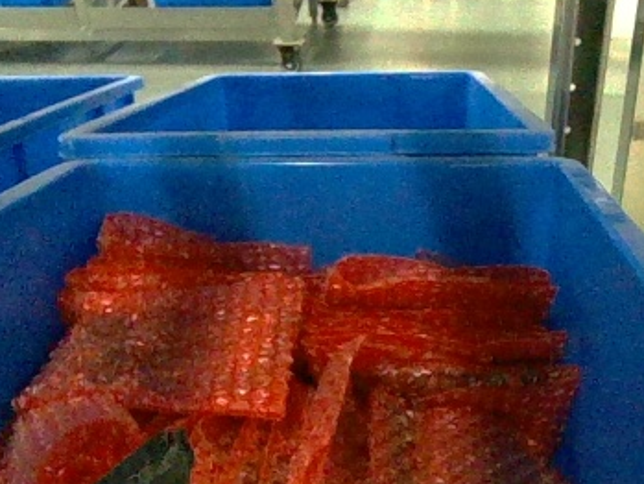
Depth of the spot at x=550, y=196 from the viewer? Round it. Its depth is about 48 cm.
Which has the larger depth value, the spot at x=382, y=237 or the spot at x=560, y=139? It's the spot at x=560, y=139.
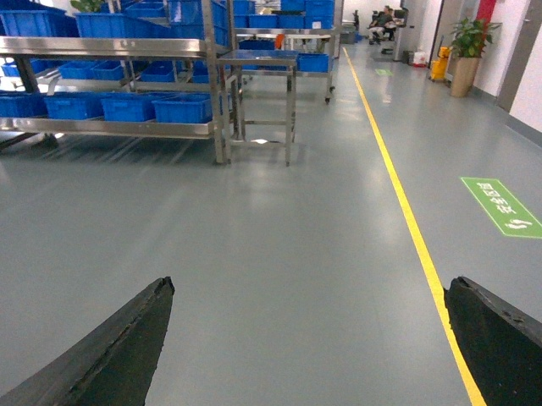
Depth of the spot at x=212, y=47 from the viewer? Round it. Its depth is about 225 cm.
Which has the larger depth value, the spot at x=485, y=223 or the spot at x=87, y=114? It's the spot at x=87, y=114.
